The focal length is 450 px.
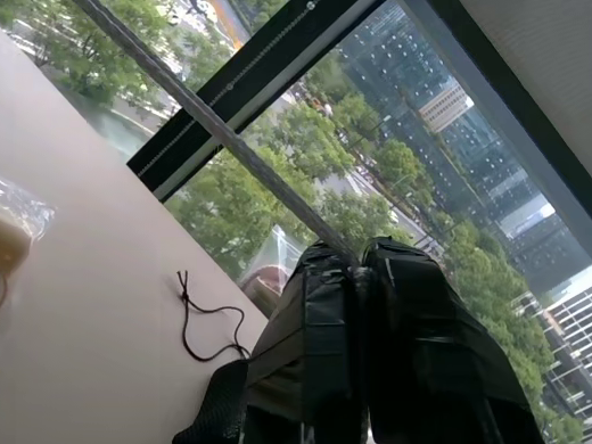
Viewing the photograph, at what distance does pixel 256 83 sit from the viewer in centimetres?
86.3

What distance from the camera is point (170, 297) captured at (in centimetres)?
46.9

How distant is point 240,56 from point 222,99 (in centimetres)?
8.9

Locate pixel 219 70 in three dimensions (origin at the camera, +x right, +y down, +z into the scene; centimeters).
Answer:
(-15.2, -30.3, 89.9)

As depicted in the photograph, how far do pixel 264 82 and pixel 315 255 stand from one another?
0.824 metres

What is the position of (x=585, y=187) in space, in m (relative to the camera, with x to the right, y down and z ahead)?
(0.444, -0.053, 0.679)

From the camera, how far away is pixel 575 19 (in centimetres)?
60.6

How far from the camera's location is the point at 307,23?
2.701 ft

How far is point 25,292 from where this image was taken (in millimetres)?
314

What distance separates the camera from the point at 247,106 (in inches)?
34.61

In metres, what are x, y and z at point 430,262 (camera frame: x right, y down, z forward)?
(0.024, 0.007, 0.080)

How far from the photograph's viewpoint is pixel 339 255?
8.5 cm

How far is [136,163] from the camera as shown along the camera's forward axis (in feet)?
2.836

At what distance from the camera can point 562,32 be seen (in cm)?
61.9

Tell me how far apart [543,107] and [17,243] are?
0.692 meters

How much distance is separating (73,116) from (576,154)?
0.716 m
